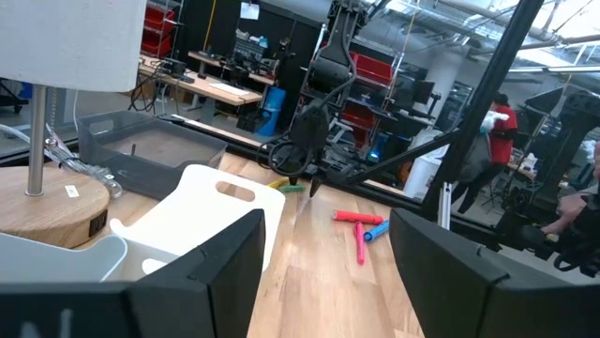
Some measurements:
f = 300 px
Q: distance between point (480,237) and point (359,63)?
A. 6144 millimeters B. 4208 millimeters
B
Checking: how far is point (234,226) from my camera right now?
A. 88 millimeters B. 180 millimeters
A
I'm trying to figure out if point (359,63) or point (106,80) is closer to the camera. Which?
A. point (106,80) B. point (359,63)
A
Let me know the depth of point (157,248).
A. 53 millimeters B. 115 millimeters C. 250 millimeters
C
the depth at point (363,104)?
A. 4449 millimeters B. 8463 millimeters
A
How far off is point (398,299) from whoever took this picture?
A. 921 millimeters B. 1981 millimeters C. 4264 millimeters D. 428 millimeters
D
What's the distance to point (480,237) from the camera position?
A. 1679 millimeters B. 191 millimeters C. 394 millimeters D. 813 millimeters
D
